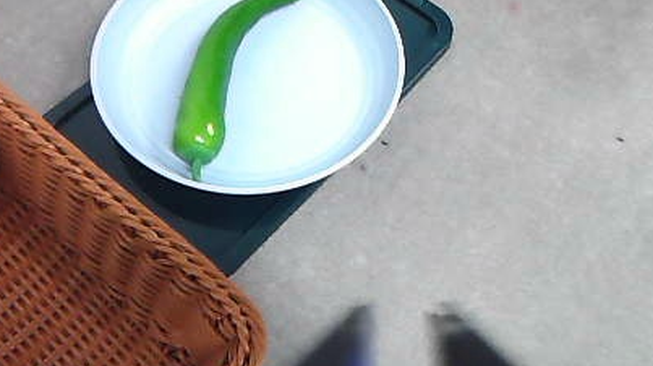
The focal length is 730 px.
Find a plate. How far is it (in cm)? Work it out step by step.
Location: (318, 68)
Edges: (91, 68), (404, 68)
Span in pixels = 404 - 91 = 313 px
True span: about 20.2 cm
Depth = focal length * true span / span in pixels = 730 * 20.2 / 313 = 47.1 cm
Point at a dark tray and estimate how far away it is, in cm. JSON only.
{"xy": [227, 225], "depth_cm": 45.6}
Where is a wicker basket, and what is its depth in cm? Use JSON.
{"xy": [94, 344], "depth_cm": 40.4}
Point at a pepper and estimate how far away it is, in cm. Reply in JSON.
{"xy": [200, 136], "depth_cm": 45.4}
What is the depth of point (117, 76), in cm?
48.5
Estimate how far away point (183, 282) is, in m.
0.379
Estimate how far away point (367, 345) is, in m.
0.432
